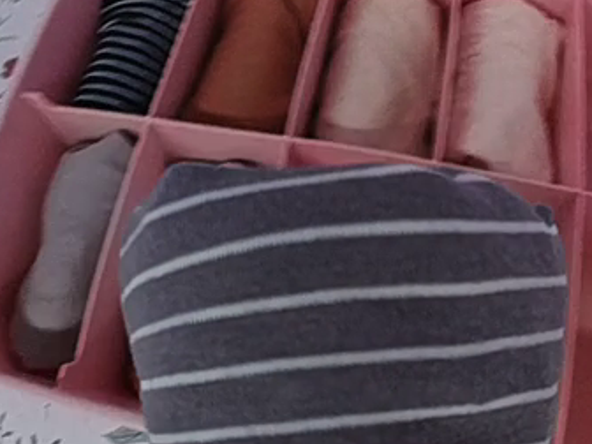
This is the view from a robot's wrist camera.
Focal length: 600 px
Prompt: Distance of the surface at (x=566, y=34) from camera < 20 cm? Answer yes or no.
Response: no

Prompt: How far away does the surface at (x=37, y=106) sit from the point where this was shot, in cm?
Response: 24.4 cm

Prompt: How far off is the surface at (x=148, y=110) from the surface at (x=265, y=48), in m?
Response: 0.059 m

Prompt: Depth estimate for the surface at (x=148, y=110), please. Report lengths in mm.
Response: 263 mm

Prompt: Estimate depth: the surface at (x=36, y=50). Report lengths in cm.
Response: 24.3 cm

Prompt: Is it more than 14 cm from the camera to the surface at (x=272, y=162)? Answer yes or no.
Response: yes

